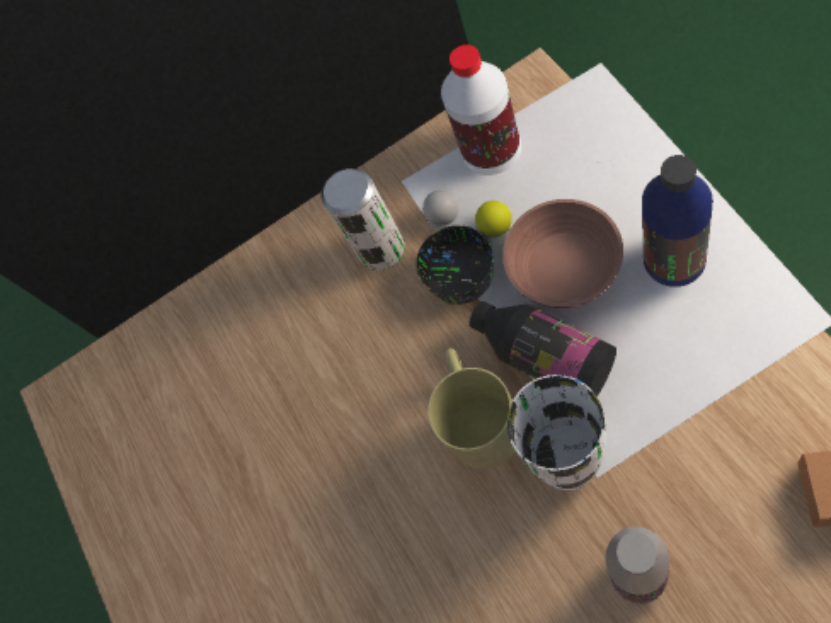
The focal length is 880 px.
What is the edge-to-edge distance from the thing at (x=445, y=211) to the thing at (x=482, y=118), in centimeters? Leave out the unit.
4
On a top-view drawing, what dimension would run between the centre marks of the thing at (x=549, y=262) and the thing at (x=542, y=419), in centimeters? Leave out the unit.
20
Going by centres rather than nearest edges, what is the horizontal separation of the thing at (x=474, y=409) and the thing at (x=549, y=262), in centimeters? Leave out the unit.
19
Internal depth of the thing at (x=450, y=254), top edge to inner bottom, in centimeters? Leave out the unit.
3
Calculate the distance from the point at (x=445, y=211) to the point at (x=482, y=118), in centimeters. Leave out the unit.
11
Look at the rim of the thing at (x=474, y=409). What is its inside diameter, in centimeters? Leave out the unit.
7
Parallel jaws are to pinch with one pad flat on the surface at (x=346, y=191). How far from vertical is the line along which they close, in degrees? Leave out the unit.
0
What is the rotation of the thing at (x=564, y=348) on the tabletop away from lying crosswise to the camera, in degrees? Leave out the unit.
33
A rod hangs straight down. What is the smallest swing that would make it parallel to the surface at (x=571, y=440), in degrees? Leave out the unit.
90
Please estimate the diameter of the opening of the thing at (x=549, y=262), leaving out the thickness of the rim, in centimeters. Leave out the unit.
12
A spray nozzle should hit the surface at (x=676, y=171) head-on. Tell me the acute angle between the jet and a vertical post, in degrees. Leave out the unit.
0
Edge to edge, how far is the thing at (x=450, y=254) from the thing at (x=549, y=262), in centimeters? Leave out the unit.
1
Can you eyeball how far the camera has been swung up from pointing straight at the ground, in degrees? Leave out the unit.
27
